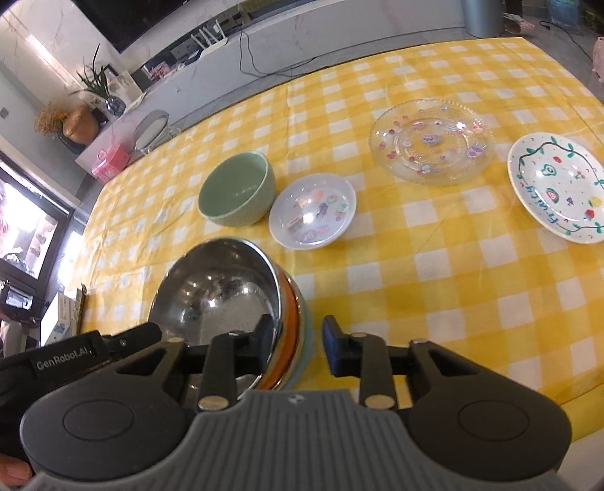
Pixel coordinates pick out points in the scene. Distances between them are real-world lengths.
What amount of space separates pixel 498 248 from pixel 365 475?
9.35 inches

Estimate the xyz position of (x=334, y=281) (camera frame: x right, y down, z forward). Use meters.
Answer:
(0.034, 0.024, 0.256)

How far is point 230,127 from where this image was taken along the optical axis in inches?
18.58

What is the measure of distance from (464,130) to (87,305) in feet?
2.212

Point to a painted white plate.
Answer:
(558, 189)

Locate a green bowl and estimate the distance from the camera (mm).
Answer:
(236, 192), 343 mm

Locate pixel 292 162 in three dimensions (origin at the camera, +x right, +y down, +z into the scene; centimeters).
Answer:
(-0.7, -11.9, 35.3)

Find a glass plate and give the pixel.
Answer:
(430, 139)

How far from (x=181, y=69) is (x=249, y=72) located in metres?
0.463

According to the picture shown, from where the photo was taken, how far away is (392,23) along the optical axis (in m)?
1.096

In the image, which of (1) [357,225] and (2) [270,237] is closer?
(1) [357,225]

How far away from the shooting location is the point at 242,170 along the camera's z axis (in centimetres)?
33.2

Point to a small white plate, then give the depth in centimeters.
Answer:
(313,209), 29.9 centimeters

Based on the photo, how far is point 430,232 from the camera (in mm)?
237

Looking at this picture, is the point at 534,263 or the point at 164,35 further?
the point at 164,35

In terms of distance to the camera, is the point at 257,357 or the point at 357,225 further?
the point at 357,225

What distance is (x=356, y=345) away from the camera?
3.68 inches

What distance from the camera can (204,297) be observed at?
0.205m

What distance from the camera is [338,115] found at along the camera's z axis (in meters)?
0.364

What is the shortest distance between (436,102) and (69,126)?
250.9 cm

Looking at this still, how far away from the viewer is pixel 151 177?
52.5 cm
